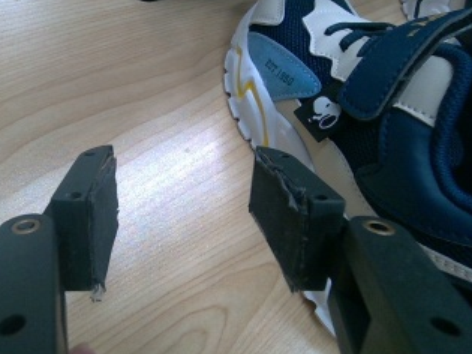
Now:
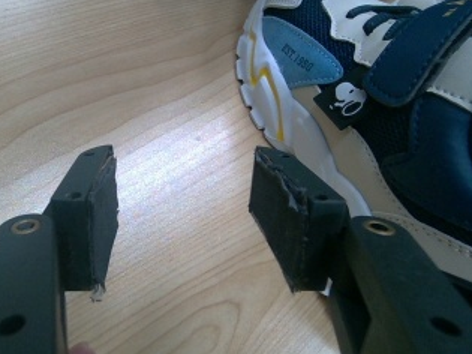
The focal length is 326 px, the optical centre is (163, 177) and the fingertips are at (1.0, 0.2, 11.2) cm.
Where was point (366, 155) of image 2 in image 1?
[342, 165]
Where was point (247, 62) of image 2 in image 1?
[234, 76]
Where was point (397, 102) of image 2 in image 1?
[366, 117]
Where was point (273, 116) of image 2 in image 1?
[259, 127]
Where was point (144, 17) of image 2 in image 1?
[135, 34]
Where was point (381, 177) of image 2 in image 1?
[356, 186]
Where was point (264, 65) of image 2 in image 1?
[249, 79]
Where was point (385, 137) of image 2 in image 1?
[358, 148]
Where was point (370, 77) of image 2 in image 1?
[344, 92]
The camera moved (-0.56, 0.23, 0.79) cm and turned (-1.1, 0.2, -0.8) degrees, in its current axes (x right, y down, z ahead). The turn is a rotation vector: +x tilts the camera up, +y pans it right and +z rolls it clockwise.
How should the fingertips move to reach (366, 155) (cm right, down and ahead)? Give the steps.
In image 1: (342, 165)
Lens distortion: small
With the camera's turn undone = (342, 165) rotated by (1.1, -0.2, 0.8) degrees = (341, 161)
Parallax in x = 341 - 366 = -25 px
Pixels from centre = 341 - 163 = 178 px
Depth = (focal length · move right - pixels from centre · move ahead) / parallax = (326 · (-0.56) - 178 · 0.79) / (-25) = (-182.56 - 140.62) / (-25) = -323.18 / (-25) = 12.9 cm
Right of the camera = (x - centre x) · depth / focal length = (366 - 163) · 12.9 / 326 = 8.0 cm
Down from the camera = (y - centre y) · depth / focal length = (155 - 177) · 12.9 / 326 = -0.9 cm
Offset = (right, down, depth) - fingertips = (8.0, -0.9, 12.9) - (1.0, 0.2, 11.2) = (7.0, -1.1, 1.7) cm
Between the fingers? no
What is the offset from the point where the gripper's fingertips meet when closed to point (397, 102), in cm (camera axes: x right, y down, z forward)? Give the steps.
In image 1: (366, 117)
Lens distortion: small
With the camera's turn undone = (366, 117) rotated by (1.1, -0.2, 0.8) degrees = (366, 113)
Parallax in x = 366 - 397 = -31 px
Pixels from centre = 366 - 163 = 203 px
Depth = (focal length · move right - pixels from centre · move ahead) / parallax = (326 · (-0.56) - 203 · 0.79) / (-31) = (-182.56 - 160.37) / (-31) = -342.93 / (-31) = 11.1 cm
Right of the camera = (x - centre x) · depth / focal length = (397 - 163) · 11.1 / 326 = 8.0 cm
Down from the camera = (y - centre y) · depth / focal length = (102 - 177) · 11.1 / 326 = -2.6 cm
Offset = (right, down, depth) - fingertips = (8.0, -2.6, 11.1) - (1.0, 0.2, 11.2) = (7.0, -2.8, -0.1) cm
Between the fingers? no
